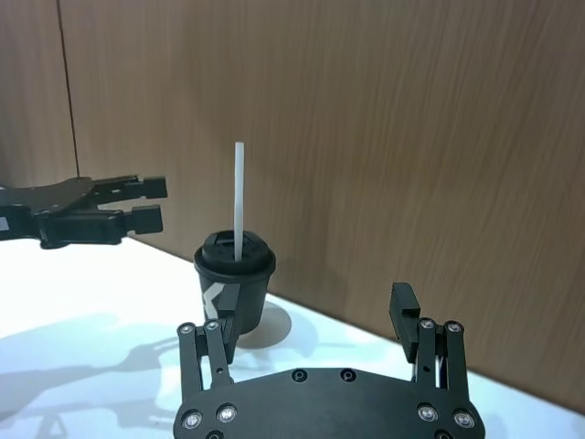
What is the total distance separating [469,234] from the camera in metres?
0.36

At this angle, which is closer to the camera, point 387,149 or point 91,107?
point 387,149

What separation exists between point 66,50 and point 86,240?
48.3 centimetres

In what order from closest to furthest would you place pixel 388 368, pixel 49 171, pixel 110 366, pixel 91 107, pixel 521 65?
1. pixel 521 65
2. pixel 110 366
3. pixel 388 368
4. pixel 91 107
5. pixel 49 171

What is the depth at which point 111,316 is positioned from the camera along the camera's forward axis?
0.44 m

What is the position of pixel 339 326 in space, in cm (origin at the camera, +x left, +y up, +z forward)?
(-6.0, -14.0, 47.1)

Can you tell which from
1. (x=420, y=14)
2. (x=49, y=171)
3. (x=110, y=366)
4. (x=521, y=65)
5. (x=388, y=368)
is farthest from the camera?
(x=49, y=171)

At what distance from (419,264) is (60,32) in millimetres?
628

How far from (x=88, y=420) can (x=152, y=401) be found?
5.3cm

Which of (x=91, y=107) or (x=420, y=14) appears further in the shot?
(x=91, y=107)

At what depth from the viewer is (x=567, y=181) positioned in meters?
0.31

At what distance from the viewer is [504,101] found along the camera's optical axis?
313 millimetres

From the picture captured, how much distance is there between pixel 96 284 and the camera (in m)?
0.49

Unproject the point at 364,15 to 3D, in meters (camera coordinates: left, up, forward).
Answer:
(-0.068, 0.199, 0.346)

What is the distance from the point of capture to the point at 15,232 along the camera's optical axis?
24.6 cm

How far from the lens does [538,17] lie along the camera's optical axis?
0.28m

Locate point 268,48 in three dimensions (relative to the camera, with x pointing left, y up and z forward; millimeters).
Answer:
(29, 192, 403)

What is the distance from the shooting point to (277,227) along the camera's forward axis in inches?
18.51

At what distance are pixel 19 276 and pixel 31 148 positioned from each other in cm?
33.5

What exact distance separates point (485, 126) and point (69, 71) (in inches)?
24.13

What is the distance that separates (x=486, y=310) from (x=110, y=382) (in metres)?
0.39

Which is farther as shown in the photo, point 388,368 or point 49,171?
point 49,171

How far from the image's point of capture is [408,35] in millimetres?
333
